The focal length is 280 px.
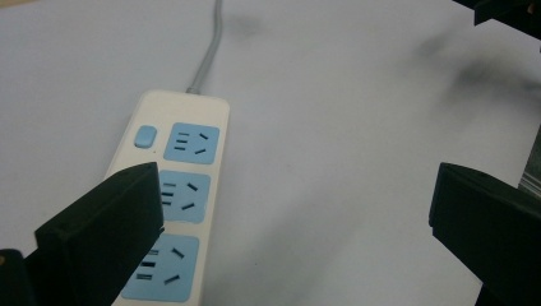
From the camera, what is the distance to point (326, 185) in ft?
0.767

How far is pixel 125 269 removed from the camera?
68 millimetres

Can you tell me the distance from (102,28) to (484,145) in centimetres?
43.0

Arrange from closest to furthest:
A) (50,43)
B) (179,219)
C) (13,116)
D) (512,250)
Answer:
(512,250), (179,219), (13,116), (50,43)

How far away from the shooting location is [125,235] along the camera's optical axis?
68mm

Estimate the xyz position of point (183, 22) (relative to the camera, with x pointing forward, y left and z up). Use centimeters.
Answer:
(33.3, 10.6, 15.8)

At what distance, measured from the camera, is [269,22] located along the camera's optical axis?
36.5 centimetres

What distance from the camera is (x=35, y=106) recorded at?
9.09 inches

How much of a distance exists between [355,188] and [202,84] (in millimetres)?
177

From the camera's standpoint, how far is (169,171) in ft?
0.615

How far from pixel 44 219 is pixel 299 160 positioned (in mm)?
190

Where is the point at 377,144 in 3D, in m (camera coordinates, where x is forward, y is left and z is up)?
(0.269, -0.103, 0.008)

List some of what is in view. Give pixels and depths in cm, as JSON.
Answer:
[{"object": "strip", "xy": [172, 191], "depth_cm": 18.0}]

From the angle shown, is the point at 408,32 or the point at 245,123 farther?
the point at 408,32

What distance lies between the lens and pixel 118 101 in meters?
0.248

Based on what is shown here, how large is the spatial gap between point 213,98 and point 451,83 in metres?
0.301

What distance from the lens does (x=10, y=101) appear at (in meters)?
0.230
